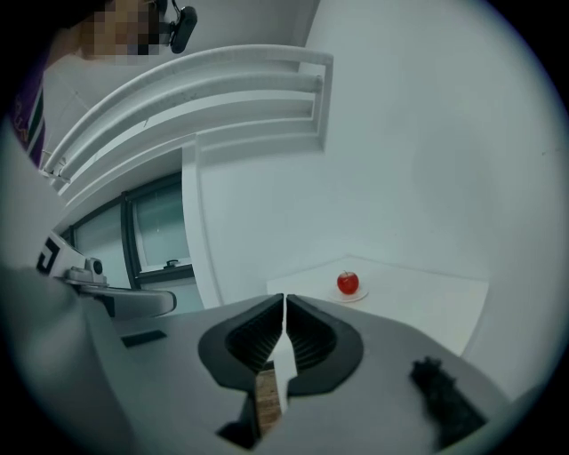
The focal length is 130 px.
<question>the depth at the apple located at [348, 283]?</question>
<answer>447 mm.</answer>
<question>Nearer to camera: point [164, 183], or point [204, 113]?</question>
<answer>Point [204, 113].</answer>
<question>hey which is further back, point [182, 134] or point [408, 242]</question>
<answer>Point [182, 134].</answer>
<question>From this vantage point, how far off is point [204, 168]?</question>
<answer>774 mm.</answer>
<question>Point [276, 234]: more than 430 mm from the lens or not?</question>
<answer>Yes.</answer>
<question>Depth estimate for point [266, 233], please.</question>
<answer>823 mm.</answer>
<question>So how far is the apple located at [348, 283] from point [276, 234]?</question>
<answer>511 mm.</answer>
